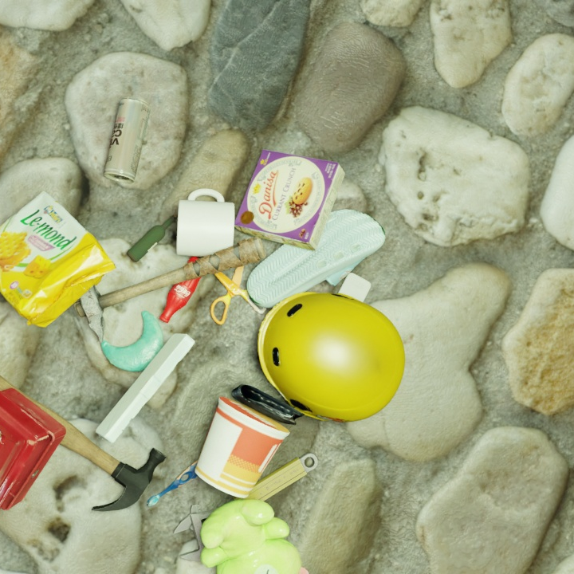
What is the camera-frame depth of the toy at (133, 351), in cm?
121.1
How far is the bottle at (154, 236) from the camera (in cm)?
123.1
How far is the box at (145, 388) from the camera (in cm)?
113.8
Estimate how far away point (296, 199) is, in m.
1.191
